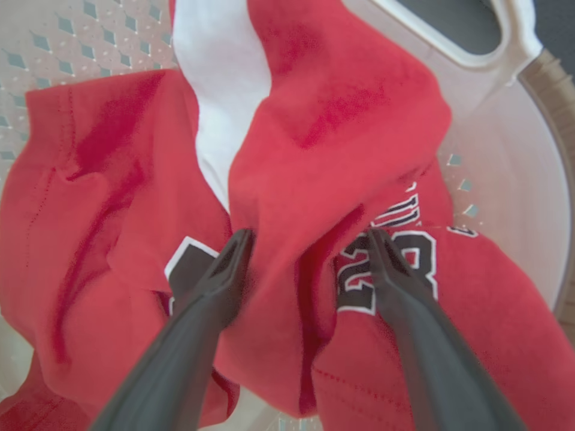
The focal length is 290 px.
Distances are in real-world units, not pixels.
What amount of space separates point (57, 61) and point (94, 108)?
25mm

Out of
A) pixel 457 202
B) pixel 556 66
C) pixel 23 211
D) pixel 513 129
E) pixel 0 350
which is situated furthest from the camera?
pixel 0 350

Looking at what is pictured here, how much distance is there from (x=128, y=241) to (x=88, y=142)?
0.058 metres

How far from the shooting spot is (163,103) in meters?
0.164

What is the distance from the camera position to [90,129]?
159mm

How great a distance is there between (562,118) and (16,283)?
0.258m

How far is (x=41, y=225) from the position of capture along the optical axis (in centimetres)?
15.9

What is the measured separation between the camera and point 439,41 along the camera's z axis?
0.373 ft

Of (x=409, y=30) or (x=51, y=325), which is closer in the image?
(x=409, y=30)

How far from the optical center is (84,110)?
6.14 inches

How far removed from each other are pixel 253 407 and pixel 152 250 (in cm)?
12.1

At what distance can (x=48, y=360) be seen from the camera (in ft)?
0.496

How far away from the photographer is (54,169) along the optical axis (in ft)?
0.522

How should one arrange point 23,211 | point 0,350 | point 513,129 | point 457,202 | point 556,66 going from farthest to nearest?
point 0,350, point 23,211, point 457,202, point 513,129, point 556,66

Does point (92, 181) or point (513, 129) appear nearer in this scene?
point (513, 129)

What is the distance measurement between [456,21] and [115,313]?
7.99 inches

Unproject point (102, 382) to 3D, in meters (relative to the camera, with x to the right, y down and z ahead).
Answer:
(-0.096, 0.087, 0.148)

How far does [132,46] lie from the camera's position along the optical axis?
0.165 metres

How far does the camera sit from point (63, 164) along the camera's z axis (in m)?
0.159

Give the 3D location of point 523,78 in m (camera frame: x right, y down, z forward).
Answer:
(0.083, -0.049, 0.095)

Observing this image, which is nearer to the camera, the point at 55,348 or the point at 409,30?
the point at 409,30

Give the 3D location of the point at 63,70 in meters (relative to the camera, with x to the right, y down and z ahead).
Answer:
(-0.112, -0.073, 0.150)
